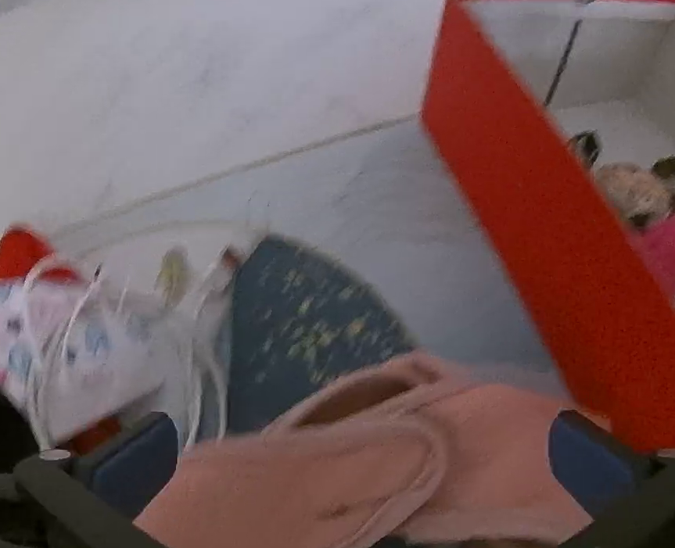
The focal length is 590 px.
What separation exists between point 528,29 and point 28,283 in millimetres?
325

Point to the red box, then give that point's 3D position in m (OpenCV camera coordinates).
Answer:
(572,257), at (0.110, -0.008, 0.258)

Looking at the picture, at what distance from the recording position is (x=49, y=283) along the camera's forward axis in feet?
0.830

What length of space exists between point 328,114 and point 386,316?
0.160 metres

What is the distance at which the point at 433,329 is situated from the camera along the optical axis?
30.5 cm

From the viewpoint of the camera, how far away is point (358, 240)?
0.334m

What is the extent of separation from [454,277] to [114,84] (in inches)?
11.26

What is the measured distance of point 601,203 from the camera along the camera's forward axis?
0.738 ft

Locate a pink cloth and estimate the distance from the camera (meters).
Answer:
(370, 477), 0.187 meters

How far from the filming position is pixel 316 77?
16.27 inches

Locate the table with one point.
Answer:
(135, 93)

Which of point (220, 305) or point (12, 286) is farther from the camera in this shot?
point (220, 305)

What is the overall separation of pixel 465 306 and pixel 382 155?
0.119 m

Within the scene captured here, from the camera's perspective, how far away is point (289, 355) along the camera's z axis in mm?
293

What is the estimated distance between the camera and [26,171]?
0.351 m

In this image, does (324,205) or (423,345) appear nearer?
(423,345)

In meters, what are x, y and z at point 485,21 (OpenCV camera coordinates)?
(0.089, -0.155, 0.325)

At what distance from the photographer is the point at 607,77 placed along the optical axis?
0.401 m

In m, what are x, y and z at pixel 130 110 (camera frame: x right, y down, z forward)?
(-0.148, -0.116, 0.386)
